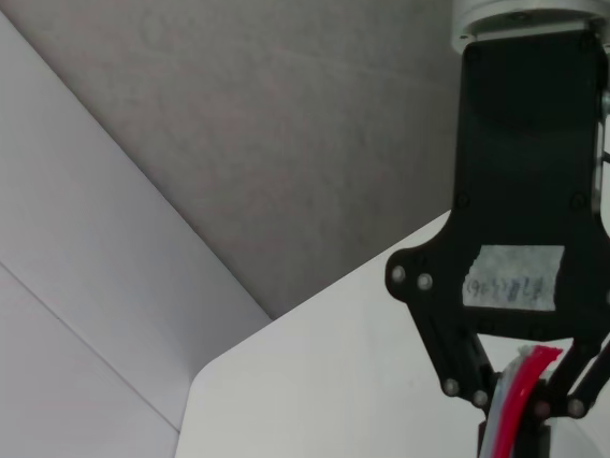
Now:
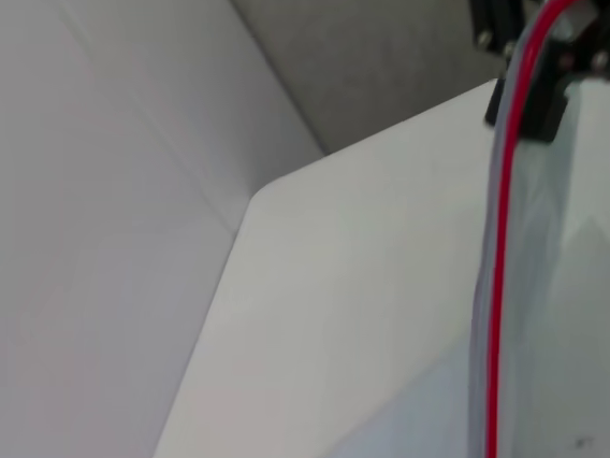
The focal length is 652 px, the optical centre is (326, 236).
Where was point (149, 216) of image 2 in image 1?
[82, 439]
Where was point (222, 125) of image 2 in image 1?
[153, 310]
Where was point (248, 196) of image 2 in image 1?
[189, 379]
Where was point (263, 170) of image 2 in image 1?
[202, 346]
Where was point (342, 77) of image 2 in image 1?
[270, 235]
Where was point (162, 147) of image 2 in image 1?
[90, 355]
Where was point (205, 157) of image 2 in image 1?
[138, 351]
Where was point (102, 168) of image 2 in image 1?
[25, 400]
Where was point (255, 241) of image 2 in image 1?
[200, 435]
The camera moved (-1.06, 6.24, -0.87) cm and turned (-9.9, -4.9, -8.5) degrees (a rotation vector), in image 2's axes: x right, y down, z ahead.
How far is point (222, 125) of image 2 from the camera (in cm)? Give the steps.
Same point in image 1: (153, 310)
Lens distortion: small
Corrected for the turn = (153, 310) rotated by (9.9, 4.9, 8.5) degrees = (211, 175)
Shift in y = 175 - 125 = 50 px
Pixels from centre = 175 - 236 = -61 px
Depth = (focal length * move down - pixels from centre * move ahead) / shift = (652 * 6.24 - (-61) * (-0.87)) / 50 = (4068.48 - 53.07) / 50 = 4015.41 / 50 = 80.3 cm
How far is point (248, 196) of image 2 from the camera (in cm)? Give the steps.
Same point in image 1: (189, 379)
Lens distortion: small
Corrected for the turn = (189, 379) rotated by (9.9, 4.9, 8.5) degrees = (238, 246)
Shift in y = 246 - 196 = 50 px
Pixels from centre = 246 - 236 = 10 px
Depth = (focal length * move down - pixels from centre * move ahead) / shift = (652 * 6.24 - 10 * (-0.87)) / 50 = (4068.48 - (-8.7)) / 50 = 4077.18 / 50 = 81.5 cm
